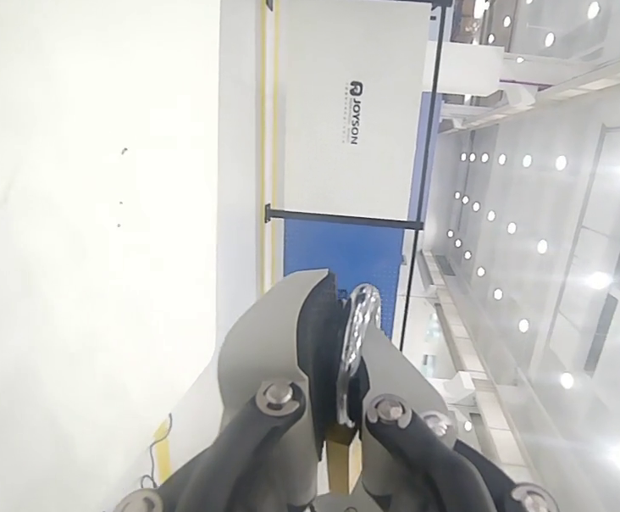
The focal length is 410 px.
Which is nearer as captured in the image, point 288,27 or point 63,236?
point 63,236

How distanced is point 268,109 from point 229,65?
0.55 meters

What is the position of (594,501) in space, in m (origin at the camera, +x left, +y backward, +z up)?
(-3.701, -4.460, -3.169)

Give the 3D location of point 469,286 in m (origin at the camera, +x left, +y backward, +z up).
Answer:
(-3.384, -8.296, -0.634)

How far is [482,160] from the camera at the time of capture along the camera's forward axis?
846.1 cm

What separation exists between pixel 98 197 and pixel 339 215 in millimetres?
2749

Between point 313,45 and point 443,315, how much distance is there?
652.9 cm

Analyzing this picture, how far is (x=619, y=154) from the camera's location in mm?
5209

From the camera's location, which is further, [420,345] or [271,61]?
[420,345]

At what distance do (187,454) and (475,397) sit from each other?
633.7 centimetres

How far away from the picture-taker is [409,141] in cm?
275.8

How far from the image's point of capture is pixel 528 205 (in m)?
7.09

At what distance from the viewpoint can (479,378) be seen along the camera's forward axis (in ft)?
23.50

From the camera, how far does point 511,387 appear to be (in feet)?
21.61

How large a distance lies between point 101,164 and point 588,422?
6451 millimetres

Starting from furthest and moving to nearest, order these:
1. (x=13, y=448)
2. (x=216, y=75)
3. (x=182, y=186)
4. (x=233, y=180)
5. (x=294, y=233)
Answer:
(x=294, y=233), (x=233, y=180), (x=216, y=75), (x=182, y=186), (x=13, y=448)

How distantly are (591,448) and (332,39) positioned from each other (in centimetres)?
571.5

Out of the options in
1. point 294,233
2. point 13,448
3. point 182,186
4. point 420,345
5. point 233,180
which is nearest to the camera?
point 13,448

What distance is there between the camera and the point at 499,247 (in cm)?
772.5

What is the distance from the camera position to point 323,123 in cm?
287.6

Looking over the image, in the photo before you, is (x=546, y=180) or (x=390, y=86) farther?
(x=546, y=180)

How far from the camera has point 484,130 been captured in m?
8.48

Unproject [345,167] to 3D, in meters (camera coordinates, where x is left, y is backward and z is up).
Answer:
(-0.252, -2.939, 0.618)
